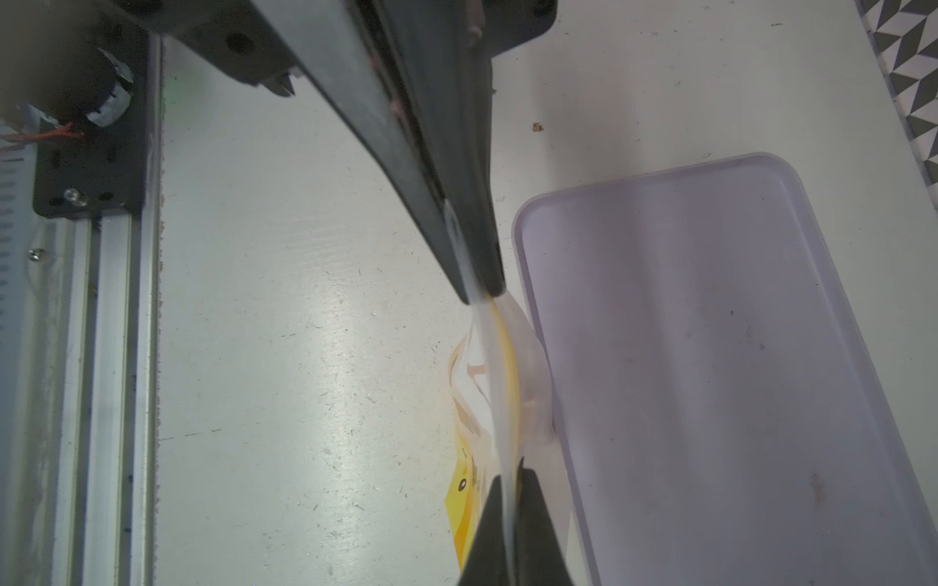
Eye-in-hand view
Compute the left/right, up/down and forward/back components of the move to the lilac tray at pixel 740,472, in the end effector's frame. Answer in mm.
The gripper should go 207 mm to the right, 146 mm down and 119 mm forward.
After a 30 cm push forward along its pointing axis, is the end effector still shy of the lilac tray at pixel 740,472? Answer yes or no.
no
